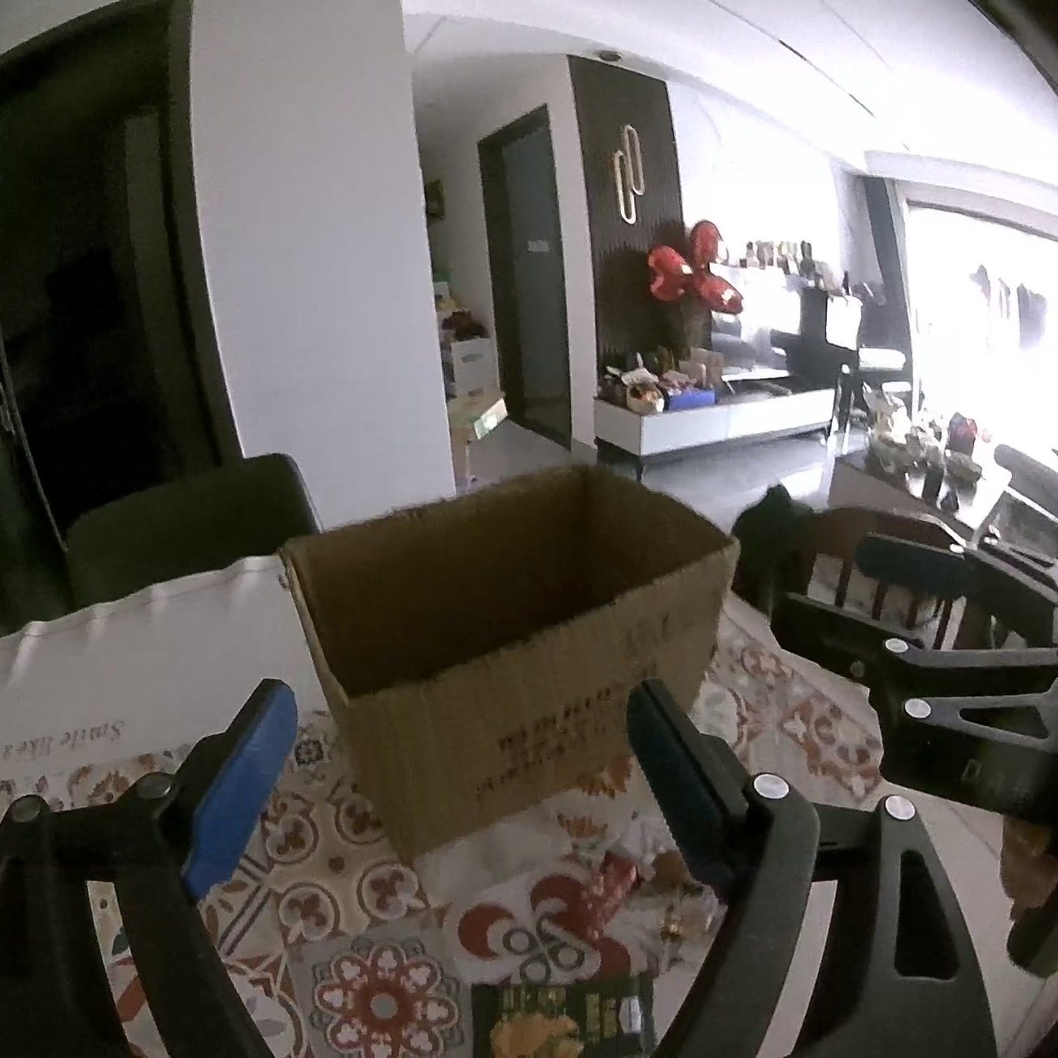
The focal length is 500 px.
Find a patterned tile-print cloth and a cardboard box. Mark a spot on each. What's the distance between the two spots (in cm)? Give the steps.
Patterned tile-print cloth: at (320, 909), depth: about 23.3 cm
Cardboard box: at (483, 633), depth: about 39.4 cm
Difference in the image plane: about 17.8 cm
Depth difference = 39.4 - 23.3 = 16.1 cm
Distance = sqrt(difference in the image plane^2 + depth difference^2) = sqrt(17.8^2 + 16.1^2) = 24.0 cm
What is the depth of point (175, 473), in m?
1.343
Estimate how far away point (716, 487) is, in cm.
235.1
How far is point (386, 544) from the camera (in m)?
0.321
